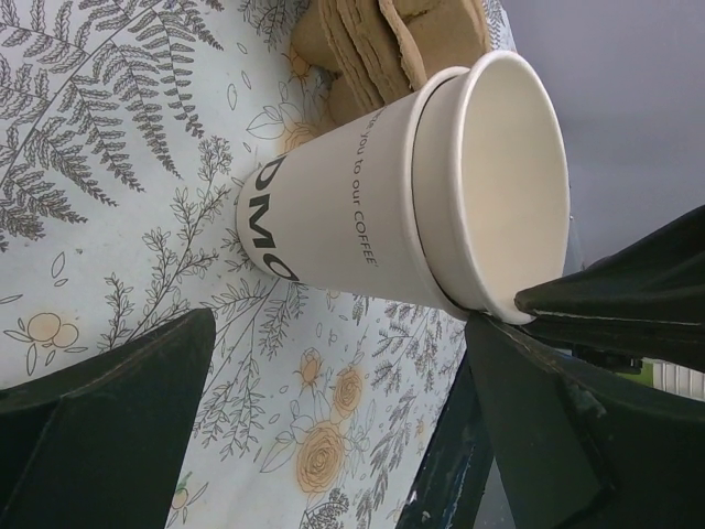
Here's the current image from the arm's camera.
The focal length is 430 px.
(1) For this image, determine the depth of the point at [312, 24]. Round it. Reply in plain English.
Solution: It's roughly 21 centimeters from the lens.
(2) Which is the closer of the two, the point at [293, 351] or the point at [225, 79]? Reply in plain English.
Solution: The nearer one is the point at [225, 79].
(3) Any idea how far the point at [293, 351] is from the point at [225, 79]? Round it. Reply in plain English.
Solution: Just about 14 centimeters.
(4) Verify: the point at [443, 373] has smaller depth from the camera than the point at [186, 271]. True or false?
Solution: False.
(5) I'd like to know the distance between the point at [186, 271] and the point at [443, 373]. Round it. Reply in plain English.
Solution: They're about 25 centimeters apart.
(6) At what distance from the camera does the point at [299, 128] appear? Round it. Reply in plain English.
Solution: 24 centimeters or so.
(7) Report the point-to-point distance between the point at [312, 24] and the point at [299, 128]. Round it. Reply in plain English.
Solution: approx 5 centimeters
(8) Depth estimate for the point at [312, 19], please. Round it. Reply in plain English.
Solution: 21 centimeters from the camera.
